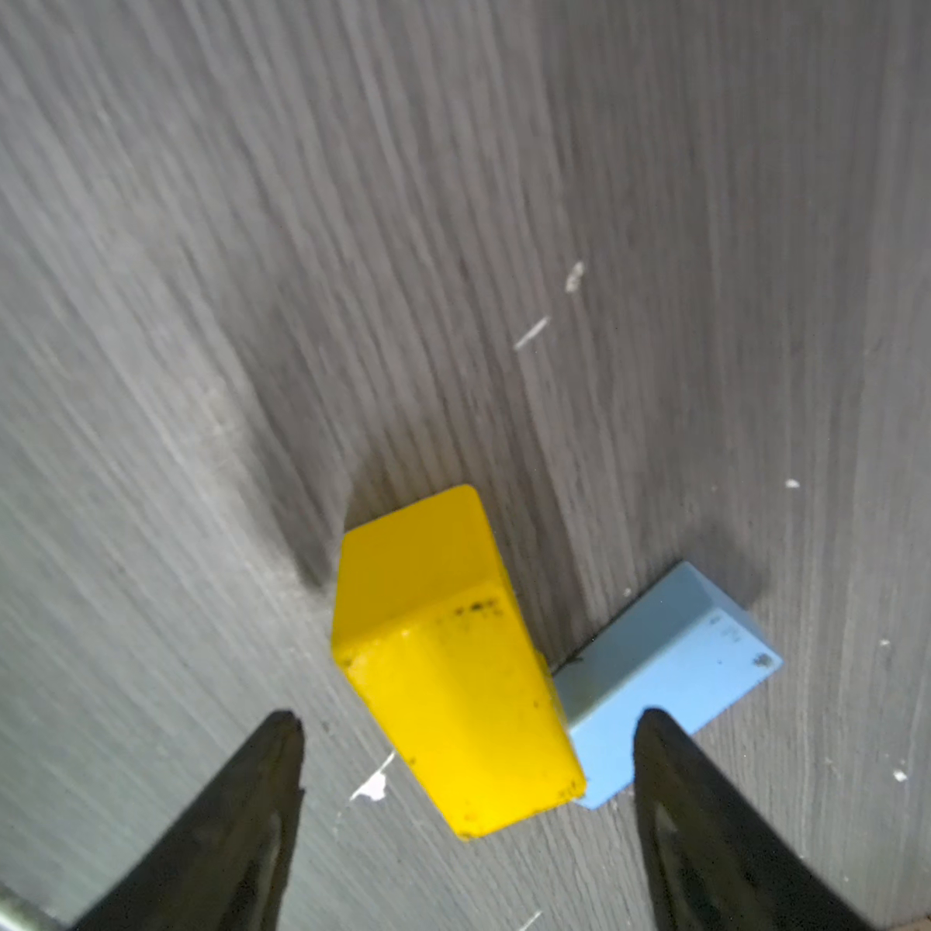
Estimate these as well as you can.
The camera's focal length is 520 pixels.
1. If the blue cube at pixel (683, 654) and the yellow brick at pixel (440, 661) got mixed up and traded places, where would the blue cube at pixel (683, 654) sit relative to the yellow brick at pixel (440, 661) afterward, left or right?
Left.
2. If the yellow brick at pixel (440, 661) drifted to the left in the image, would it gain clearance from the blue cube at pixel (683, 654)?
Yes.
